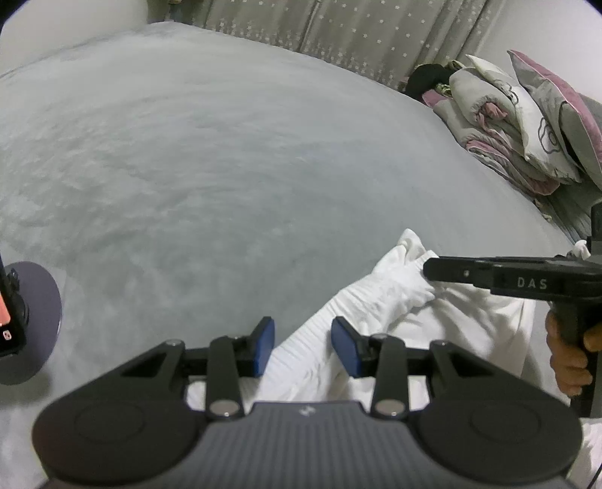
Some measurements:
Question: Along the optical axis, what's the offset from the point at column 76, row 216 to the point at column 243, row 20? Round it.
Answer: about 1.46m

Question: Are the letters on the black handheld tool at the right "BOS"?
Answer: No, they read "DAS".

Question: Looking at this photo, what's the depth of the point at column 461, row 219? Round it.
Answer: about 0.37m

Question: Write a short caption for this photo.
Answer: A gripper reaches toward a crumpled piece of clothing on a bed, with folded bedding and pillows at the far end.

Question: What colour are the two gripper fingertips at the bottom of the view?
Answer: The fingertips are blue.

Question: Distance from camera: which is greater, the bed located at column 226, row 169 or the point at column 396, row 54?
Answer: the point at column 396, row 54

